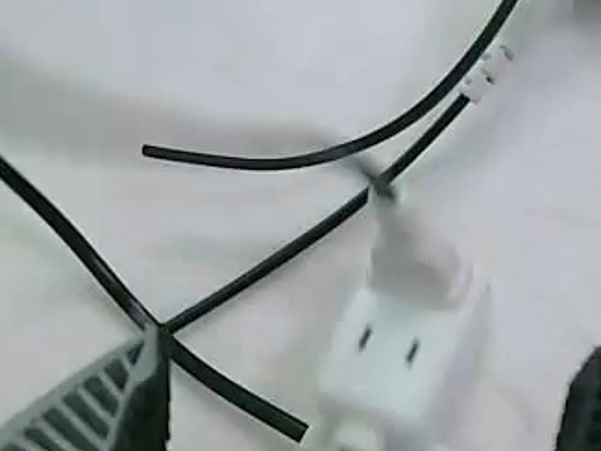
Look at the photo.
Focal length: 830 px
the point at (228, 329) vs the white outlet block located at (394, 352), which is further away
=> point at (228, 329)
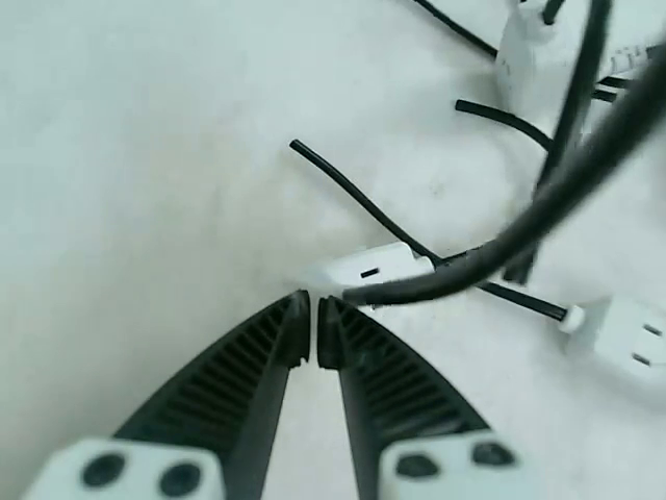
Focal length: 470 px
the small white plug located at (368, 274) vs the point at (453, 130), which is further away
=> point at (453, 130)
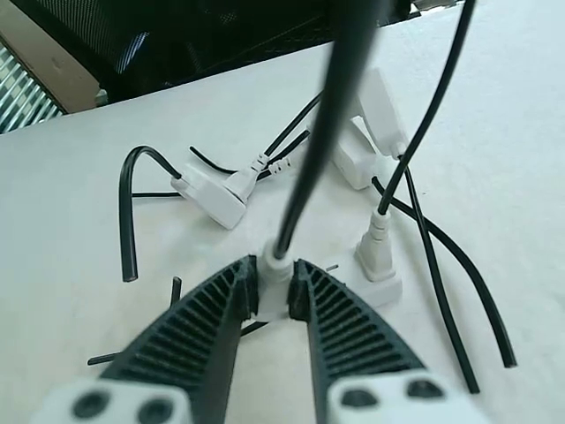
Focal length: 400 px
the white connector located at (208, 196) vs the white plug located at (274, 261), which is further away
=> white connector
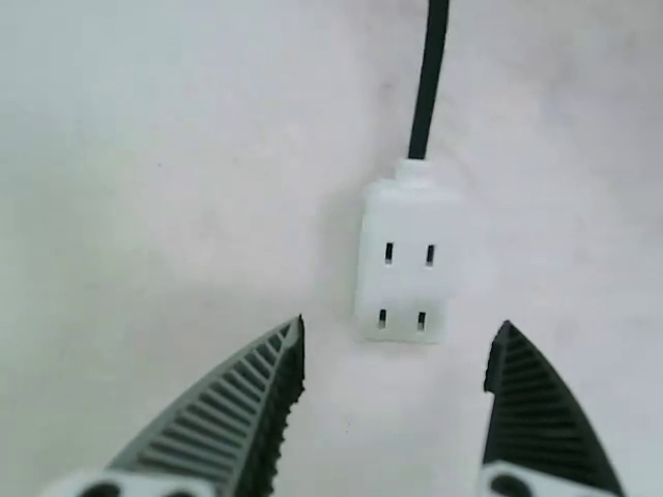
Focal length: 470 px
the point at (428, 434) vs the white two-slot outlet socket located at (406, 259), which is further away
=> point at (428, 434)
